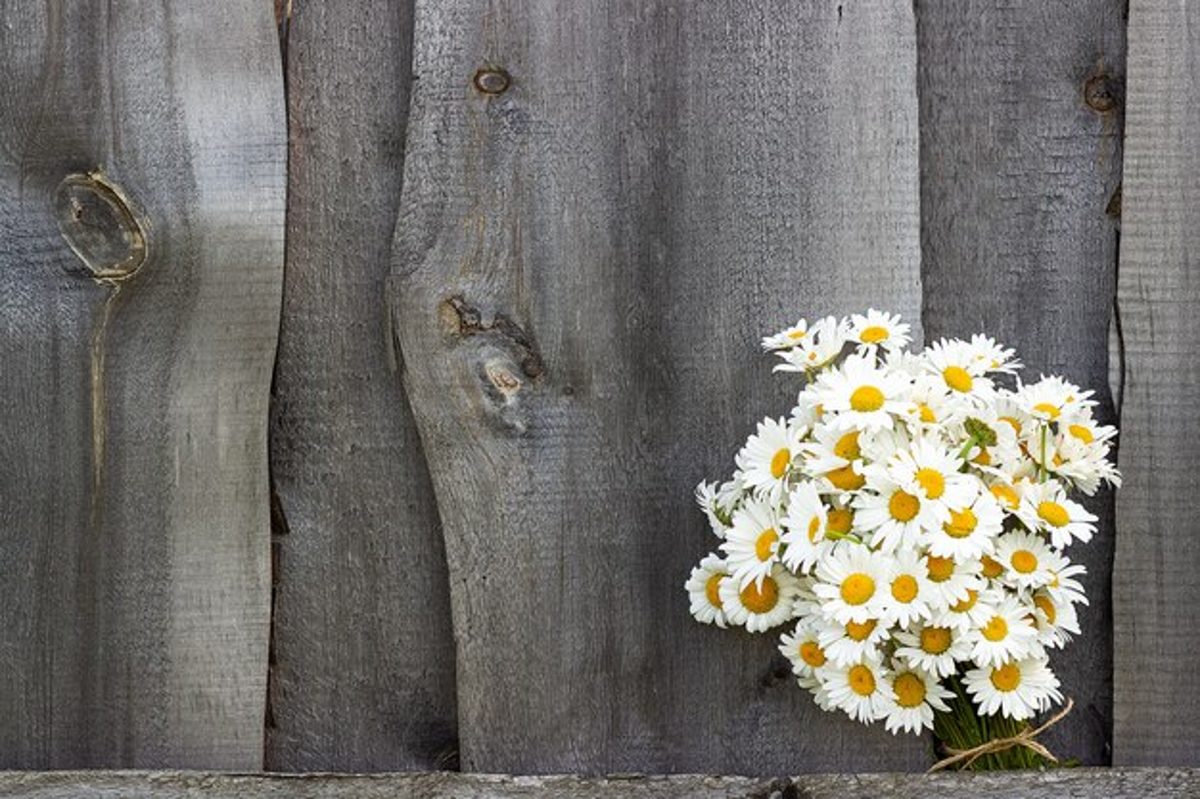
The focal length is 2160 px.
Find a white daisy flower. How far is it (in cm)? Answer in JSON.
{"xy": [1015, 688], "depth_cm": 113.0}
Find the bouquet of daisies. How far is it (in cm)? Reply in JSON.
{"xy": [909, 529], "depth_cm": 109.7}
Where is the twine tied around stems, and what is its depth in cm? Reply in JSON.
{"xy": [1003, 744], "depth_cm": 114.4}
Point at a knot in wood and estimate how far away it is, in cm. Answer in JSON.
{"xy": [100, 227], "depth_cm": 118.8}
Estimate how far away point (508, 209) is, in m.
1.20
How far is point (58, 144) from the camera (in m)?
1.19
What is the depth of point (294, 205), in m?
1.21
